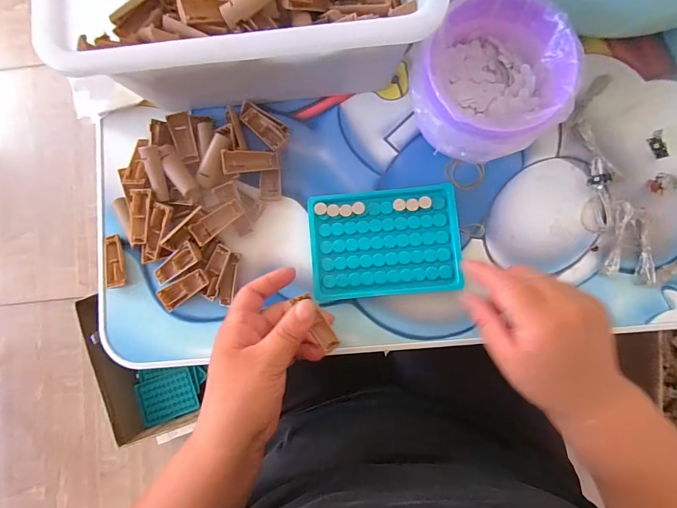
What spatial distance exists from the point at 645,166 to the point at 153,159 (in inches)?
17.33

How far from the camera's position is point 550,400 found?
262 mm

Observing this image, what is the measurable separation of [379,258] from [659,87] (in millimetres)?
302

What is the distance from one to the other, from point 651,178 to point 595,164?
5.2 centimetres

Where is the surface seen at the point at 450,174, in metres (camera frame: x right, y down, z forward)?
(0.104, -0.074, 0.344)

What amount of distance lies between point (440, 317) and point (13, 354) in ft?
3.470

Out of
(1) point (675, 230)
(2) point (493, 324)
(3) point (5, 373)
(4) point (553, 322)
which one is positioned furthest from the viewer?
(3) point (5, 373)

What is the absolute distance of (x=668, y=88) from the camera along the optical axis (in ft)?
1.104

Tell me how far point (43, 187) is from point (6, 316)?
0.319 m

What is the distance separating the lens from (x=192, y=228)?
1.089 feet

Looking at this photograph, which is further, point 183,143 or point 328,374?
point 328,374

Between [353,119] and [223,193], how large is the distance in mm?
142

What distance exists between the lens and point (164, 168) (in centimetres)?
32.9

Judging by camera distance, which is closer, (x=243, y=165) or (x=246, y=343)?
(x=246, y=343)

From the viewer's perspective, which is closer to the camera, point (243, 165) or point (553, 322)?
point (553, 322)

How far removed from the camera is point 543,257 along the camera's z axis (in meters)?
0.331

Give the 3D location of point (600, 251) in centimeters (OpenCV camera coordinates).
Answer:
(23.3, -0.2, 32.7)

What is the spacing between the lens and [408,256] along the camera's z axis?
330 millimetres

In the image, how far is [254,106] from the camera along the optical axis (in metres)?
0.349

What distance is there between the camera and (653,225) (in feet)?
1.069

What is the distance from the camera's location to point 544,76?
29.2cm

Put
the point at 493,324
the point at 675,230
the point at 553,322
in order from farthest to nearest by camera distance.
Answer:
the point at 675,230
the point at 493,324
the point at 553,322

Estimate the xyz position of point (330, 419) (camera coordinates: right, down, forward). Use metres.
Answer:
(-0.008, 0.171, 0.381)
